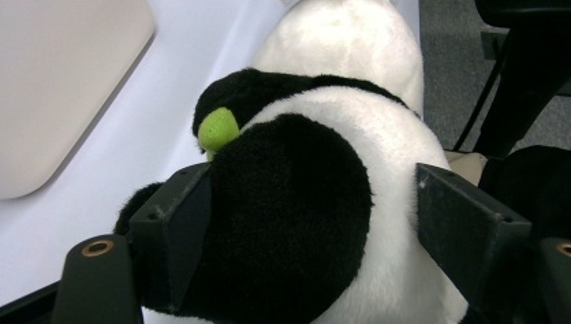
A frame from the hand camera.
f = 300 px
[INFO] the spot at pixel (208,196) range from camera: 8.9 centimeters
[INFO] distance from camera to the spot at pixel (301,270): 8.4 centimeters
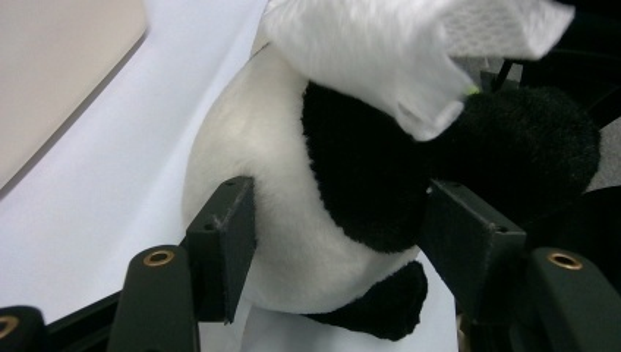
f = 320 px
[INFO] the spot at pixel (322,209) range from camera: 11.9 centimeters
[INFO] distance from camera to the spot at pixel (554,206): 8.8 centimeters
